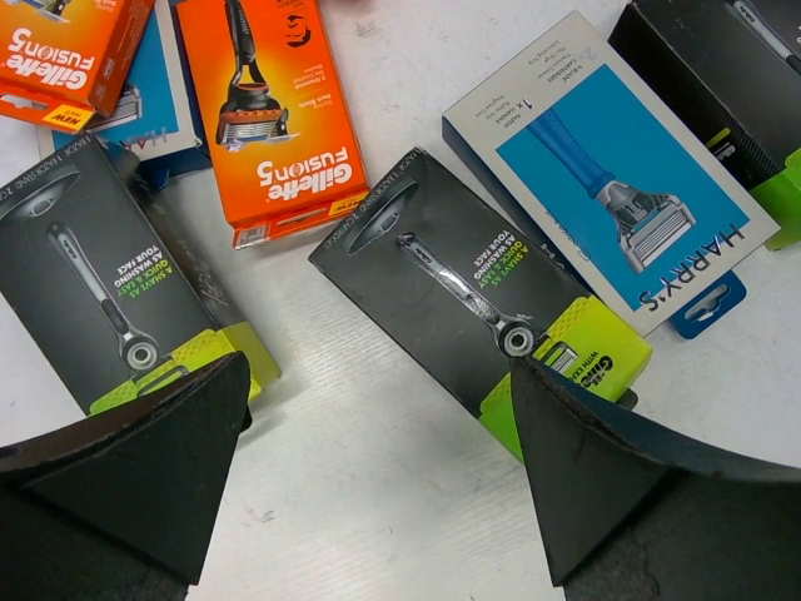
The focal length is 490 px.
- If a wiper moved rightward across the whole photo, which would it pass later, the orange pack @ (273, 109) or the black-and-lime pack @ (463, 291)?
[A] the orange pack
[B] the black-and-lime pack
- B
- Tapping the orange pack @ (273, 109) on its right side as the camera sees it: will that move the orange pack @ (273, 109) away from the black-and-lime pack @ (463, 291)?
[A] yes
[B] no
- A
